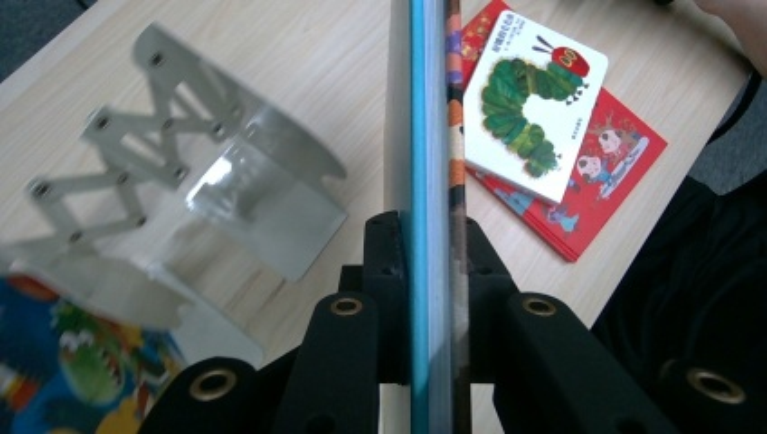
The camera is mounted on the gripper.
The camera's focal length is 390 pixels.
Estimate the book located at column 536, row 80's real width, not how big it looks in the image.
1: 2.8 cm
2: 12.6 cm
3: 5.9 cm
Answer: 2
what is distance of the book located at column 536, row 80 to the camera
1: 40.1 cm
2: 75.2 cm
Answer: 1
